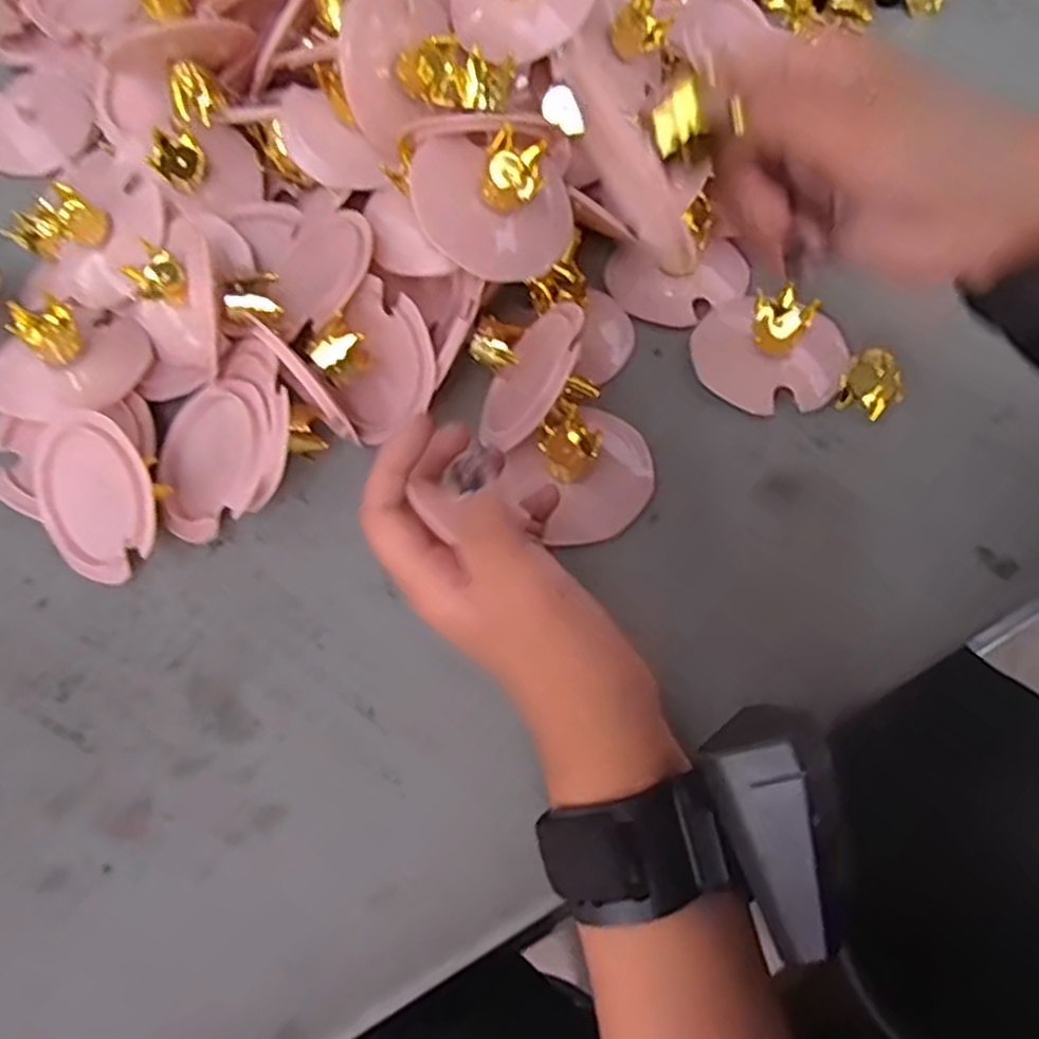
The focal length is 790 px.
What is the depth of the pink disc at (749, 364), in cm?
40.2
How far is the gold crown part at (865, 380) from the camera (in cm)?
38.2
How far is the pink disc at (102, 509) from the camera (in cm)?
35.0
